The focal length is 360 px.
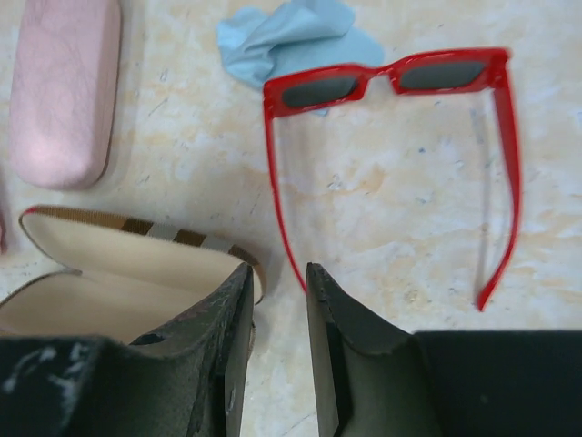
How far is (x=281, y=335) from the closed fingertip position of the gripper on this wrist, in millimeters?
104

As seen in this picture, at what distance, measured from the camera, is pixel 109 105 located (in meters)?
0.26

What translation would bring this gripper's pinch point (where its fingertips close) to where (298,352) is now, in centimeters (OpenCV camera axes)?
(0.9, 6.6, 8.5)

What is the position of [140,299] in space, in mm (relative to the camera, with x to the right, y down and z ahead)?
(-106, 55, 250)

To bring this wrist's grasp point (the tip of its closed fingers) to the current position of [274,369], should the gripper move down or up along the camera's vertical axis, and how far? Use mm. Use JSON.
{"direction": "down", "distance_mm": 77}

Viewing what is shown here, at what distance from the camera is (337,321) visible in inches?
3.35

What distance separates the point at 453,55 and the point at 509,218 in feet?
0.35

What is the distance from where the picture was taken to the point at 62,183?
0.795 feet

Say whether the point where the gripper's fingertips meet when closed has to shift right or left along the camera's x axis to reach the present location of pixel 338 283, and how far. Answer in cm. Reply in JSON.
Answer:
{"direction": "right", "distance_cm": 3.5}

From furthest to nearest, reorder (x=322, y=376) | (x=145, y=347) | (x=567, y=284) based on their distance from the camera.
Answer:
(x=567, y=284), (x=322, y=376), (x=145, y=347)

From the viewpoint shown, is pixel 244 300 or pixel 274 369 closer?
pixel 244 300

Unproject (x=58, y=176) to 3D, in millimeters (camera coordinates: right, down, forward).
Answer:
(-158, -31, 239)

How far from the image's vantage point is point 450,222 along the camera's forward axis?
0.23 metres

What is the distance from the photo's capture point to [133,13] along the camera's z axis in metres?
0.28

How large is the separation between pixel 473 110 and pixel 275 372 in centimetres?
21.9

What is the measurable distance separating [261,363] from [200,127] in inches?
6.74

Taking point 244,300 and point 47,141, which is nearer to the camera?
point 244,300

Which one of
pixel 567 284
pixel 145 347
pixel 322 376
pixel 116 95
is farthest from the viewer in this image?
pixel 116 95

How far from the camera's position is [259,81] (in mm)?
245

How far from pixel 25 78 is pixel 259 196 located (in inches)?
6.99

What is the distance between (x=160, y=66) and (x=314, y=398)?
263 mm

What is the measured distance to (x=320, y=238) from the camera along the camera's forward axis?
0.24 m

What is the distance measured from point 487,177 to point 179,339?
22.7cm

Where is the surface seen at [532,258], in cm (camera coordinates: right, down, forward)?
(15.3, 2.3, 22.3)

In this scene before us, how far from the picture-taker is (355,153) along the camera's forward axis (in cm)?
24.5

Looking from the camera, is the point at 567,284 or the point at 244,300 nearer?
the point at 244,300

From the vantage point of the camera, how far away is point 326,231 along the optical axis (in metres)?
0.24
